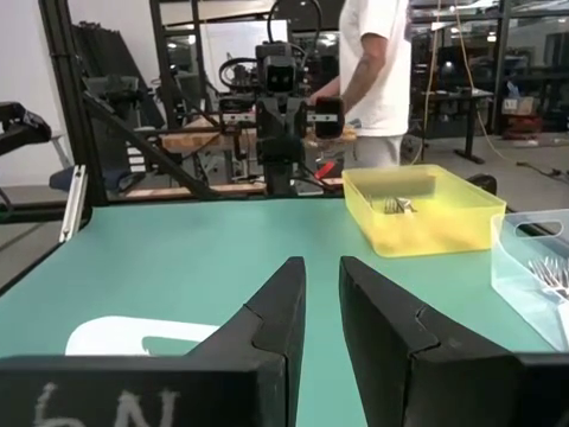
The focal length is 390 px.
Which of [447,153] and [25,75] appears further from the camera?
[447,153]

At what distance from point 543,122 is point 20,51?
18.824ft

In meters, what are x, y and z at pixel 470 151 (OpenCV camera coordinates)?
(2.241, -0.751, 4.582)

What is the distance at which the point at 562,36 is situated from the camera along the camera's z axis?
4.328 m

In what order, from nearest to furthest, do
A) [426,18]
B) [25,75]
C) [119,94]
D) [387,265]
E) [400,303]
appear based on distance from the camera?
1. [400,303]
2. [387,265]
3. [119,94]
4. [25,75]
5. [426,18]

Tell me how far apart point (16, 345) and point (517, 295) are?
0.525 meters

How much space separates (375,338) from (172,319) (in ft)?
1.225

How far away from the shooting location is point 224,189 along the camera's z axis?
873mm

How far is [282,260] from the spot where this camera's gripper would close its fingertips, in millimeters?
423

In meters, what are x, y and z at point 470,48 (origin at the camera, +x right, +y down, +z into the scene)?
(2.166, -1.929, 4.409)

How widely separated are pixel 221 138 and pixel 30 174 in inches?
100.14

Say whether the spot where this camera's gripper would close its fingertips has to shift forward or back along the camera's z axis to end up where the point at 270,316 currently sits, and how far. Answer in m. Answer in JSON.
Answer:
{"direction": "back", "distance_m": 0.039}

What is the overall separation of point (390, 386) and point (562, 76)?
5.758 meters

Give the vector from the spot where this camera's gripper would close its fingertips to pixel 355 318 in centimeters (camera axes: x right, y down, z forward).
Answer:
(0.4, 0.7, -1.7)

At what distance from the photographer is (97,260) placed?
0.566 meters

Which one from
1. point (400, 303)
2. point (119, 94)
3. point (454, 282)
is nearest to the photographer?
point (400, 303)

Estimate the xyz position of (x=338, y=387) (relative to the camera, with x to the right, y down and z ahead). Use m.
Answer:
(0.044, 0.141, 0.312)

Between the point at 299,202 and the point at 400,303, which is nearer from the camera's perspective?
the point at 400,303

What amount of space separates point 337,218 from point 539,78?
5.133m

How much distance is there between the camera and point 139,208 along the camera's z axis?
0.787 meters

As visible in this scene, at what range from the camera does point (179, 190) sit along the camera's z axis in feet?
2.902

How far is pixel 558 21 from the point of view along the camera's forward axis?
4280 millimetres

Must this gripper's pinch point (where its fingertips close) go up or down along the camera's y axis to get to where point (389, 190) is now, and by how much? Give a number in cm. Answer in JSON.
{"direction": "up", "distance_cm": 6.3}

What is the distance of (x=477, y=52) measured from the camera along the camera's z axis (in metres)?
4.427

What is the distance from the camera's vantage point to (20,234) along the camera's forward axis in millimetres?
817

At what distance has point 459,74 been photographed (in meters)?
4.487

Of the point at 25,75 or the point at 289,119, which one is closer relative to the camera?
the point at 289,119
